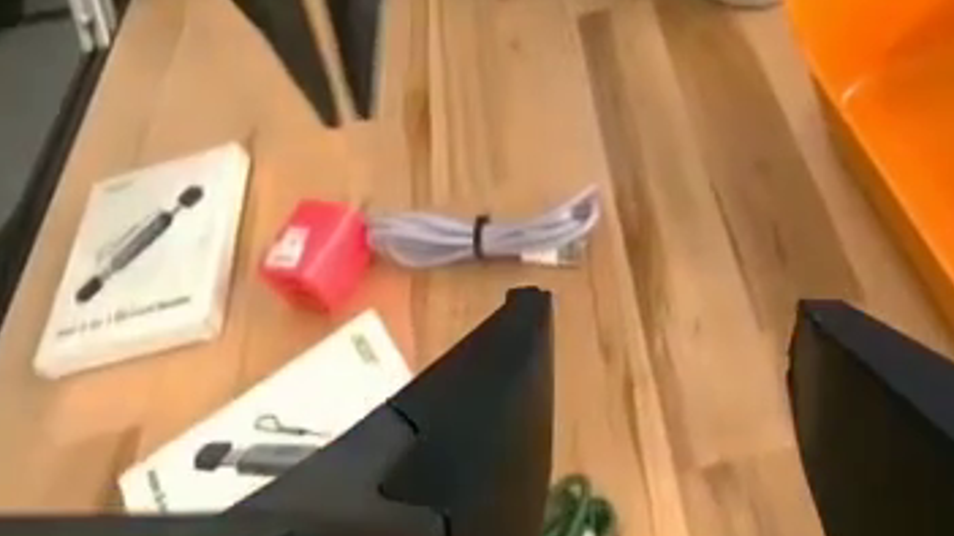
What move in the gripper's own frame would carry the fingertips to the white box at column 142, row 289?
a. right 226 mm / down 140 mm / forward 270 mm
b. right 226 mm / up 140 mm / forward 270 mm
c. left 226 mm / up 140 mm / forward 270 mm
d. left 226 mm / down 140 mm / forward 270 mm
d
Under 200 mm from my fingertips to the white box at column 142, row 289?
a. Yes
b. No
b
